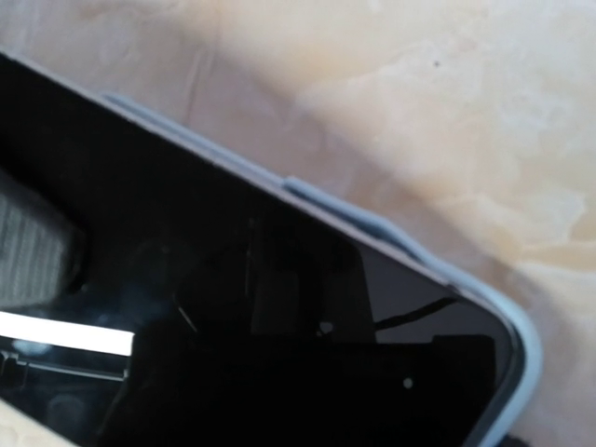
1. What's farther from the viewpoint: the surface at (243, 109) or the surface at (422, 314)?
the surface at (243, 109)
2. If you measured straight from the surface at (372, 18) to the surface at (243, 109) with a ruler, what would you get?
about 4 centimetres
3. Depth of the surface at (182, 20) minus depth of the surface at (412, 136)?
about 3 centimetres
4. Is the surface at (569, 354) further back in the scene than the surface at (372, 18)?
no
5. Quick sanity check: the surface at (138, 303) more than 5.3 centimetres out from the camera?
yes
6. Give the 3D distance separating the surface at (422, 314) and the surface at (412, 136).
about 4 centimetres
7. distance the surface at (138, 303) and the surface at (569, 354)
about 9 centimetres
